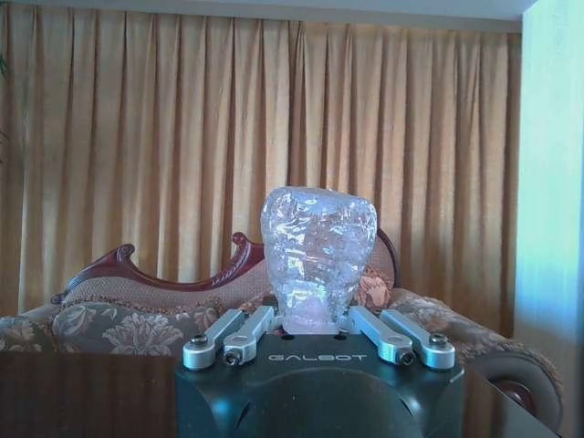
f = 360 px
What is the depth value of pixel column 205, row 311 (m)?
around 1.561 m
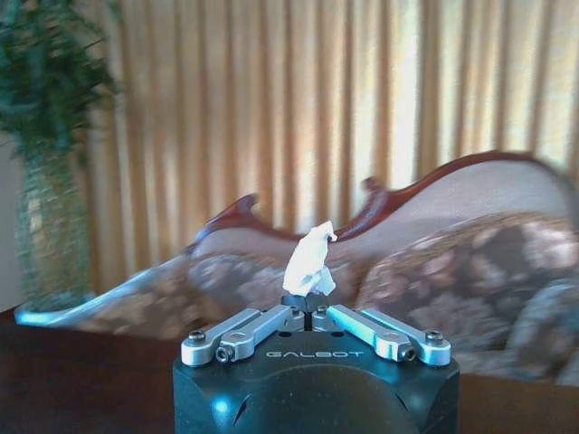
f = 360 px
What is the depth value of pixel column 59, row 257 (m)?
around 1.870 m
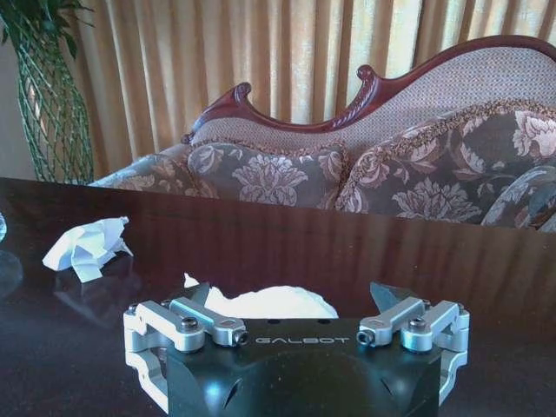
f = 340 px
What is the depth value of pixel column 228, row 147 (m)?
around 1.476 m
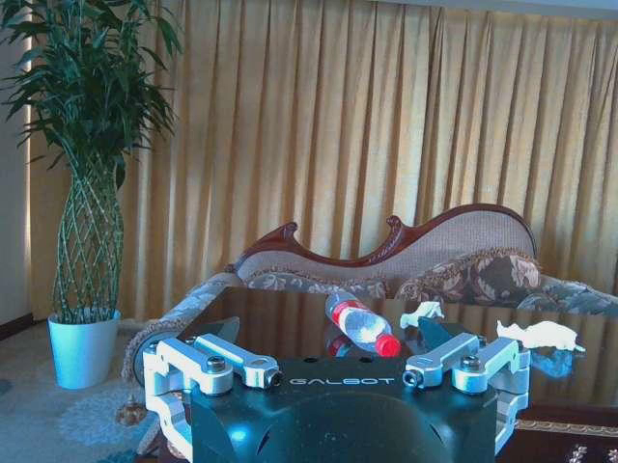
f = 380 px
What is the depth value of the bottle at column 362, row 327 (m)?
around 0.600 m
